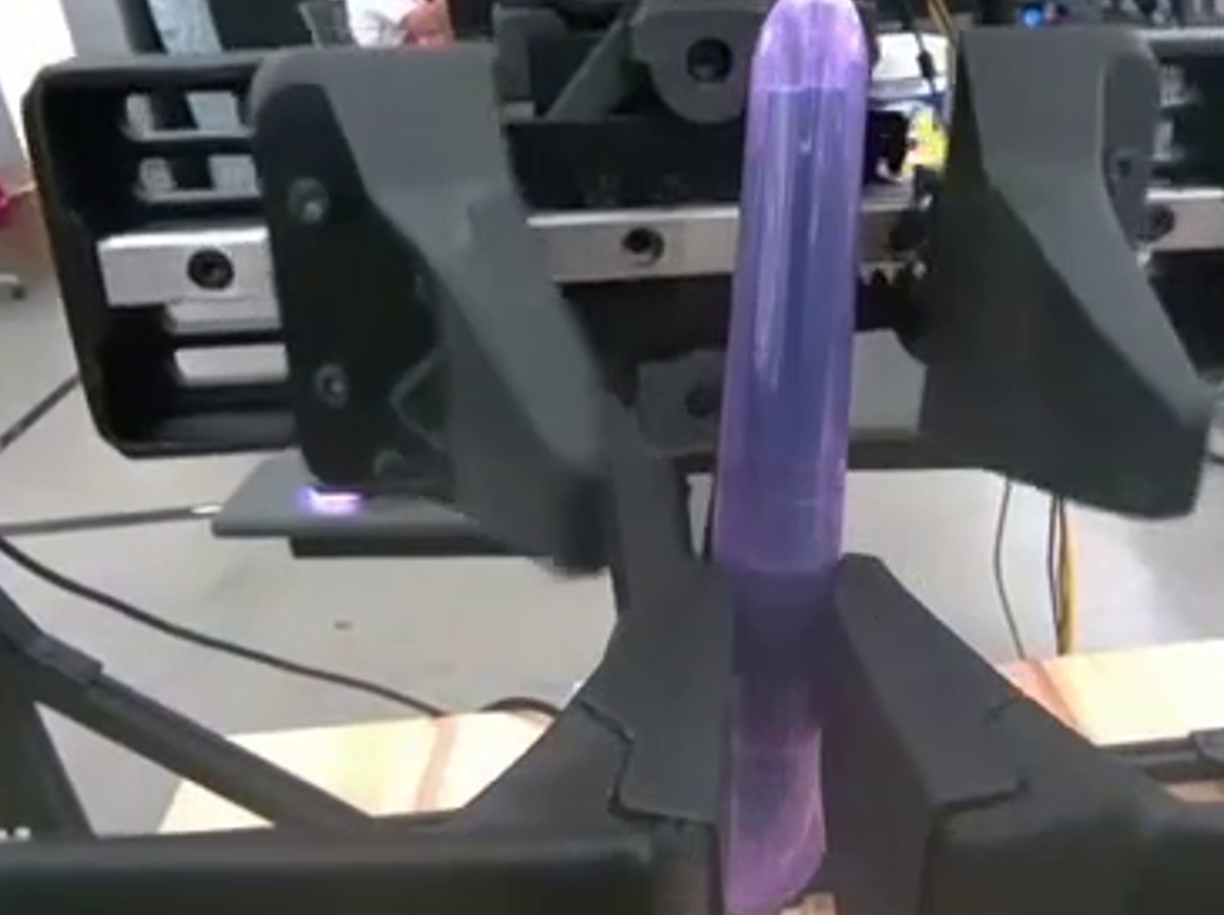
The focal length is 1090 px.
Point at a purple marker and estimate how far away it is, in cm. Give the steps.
Position in the image: (799, 246)
Opposite edges: (721, 447), (845, 454)
Apparent span = √((845 − 721)² + (454 − 447)²) = 124 px
Actual span ≈ 1.2 cm
Depth = focal length × actual span / apparent span = 1090 × 1.2 / 124 = 10.5 cm
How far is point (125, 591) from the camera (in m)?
2.620
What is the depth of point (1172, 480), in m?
0.100
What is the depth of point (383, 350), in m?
0.143
